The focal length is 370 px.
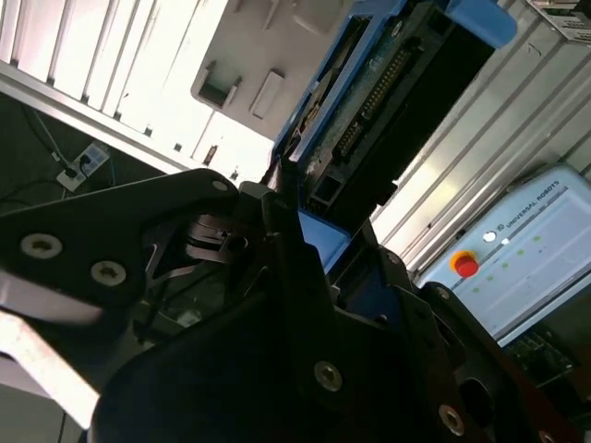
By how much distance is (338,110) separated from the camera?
141 millimetres

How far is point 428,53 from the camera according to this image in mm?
108

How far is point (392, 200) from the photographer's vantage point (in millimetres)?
510

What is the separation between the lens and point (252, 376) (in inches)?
2.58

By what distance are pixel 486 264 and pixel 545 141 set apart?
0.181 metres

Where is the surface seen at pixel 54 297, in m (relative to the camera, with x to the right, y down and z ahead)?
(-0.040, 0.013, 0.060)

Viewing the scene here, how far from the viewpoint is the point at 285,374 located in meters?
0.065

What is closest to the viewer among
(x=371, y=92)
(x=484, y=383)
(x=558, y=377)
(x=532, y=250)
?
(x=484, y=383)

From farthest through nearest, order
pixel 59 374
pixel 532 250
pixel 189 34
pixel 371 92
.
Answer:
pixel 532 250
pixel 189 34
pixel 371 92
pixel 59 374

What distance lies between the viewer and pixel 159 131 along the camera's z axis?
1.501ft

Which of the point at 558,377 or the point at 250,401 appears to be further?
the point at 558,377

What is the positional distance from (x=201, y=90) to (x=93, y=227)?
360 mm

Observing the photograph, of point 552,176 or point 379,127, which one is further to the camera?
point 552,176

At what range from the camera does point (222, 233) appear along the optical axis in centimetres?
10.7

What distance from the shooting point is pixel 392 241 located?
546mm

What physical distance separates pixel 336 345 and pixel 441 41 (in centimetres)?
9.1

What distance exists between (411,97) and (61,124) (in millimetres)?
1473

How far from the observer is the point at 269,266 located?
0.295 feet

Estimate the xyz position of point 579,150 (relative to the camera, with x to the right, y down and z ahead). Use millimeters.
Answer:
(373, -90, 473)

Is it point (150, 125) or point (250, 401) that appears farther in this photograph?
point (150, 125)

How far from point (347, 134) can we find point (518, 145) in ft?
1.457

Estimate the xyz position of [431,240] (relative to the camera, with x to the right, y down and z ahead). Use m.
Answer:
(0.206, 0.031, 0.545)

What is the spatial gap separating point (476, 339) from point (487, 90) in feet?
1.377
